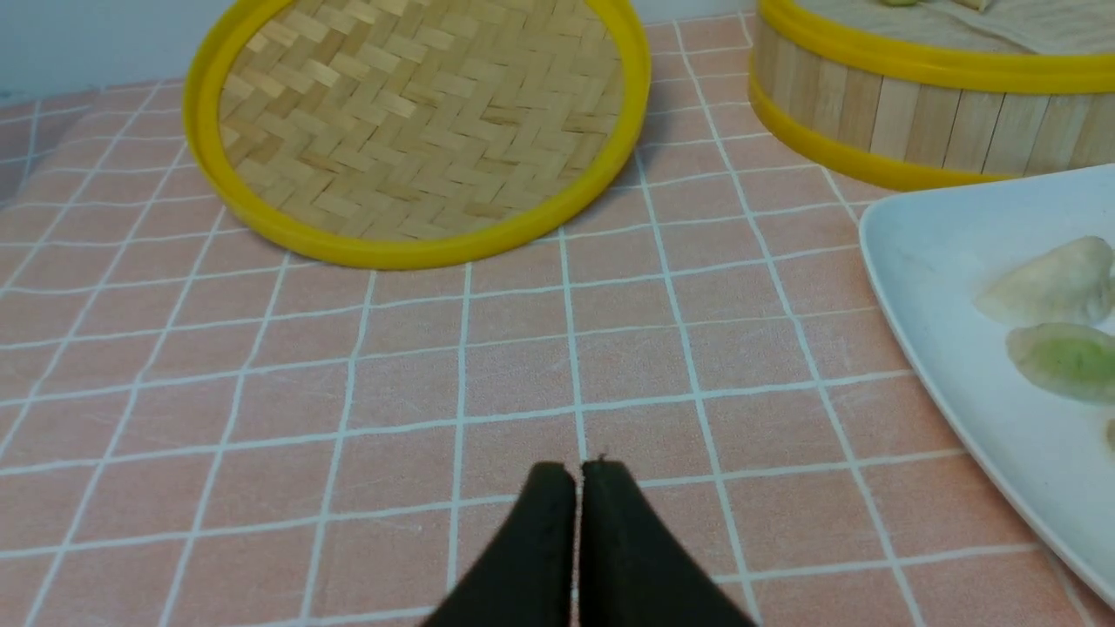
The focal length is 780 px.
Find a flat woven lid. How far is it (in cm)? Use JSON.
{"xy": [418, 122], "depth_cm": 46.3}
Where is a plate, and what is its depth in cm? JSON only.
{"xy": [941, 286], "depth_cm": 33.5}
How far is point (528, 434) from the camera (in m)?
0.30
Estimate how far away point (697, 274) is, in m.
0.37
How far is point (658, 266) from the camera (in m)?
0.38
